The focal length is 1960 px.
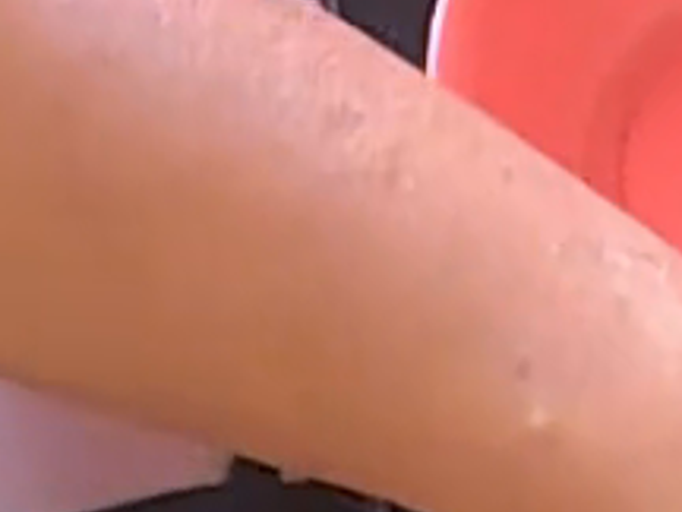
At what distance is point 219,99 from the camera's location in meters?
0.288

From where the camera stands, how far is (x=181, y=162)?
28.7 centimetres

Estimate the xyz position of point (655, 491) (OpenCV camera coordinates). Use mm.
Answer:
(43, 32, 269)

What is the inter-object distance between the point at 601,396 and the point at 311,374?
4.3 centimetres

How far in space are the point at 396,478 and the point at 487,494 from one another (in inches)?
0.68

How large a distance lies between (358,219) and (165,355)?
0.038 m

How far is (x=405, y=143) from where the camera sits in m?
0.287

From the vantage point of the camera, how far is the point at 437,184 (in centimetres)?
28.5

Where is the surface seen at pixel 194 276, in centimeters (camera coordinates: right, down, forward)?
(-2.2, 0.3, 29.0)

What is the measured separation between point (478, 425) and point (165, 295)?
5.1 centimetres

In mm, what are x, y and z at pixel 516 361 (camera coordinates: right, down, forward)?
(24, 15, 273)

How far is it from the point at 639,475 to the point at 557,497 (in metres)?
0.013

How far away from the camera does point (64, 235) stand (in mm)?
295

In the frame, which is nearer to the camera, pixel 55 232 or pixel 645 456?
pixel 645 456

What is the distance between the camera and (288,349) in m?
0.287

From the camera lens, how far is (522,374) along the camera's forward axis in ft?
0.895

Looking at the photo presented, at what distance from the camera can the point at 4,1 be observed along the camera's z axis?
0.287 metres

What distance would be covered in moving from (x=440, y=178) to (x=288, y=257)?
0.025 meters

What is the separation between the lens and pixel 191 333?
0.293 meters
